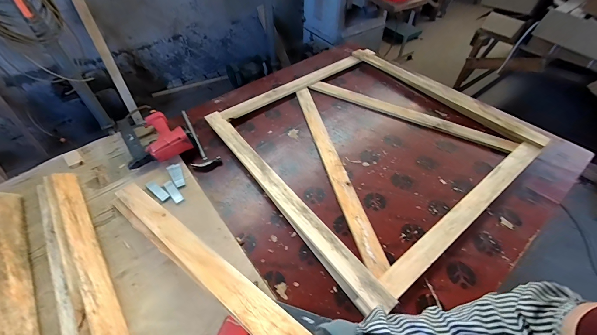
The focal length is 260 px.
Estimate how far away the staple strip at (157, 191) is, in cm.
88.1
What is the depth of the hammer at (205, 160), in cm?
102.7
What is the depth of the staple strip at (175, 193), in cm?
87.6
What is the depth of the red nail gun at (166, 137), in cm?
101.3
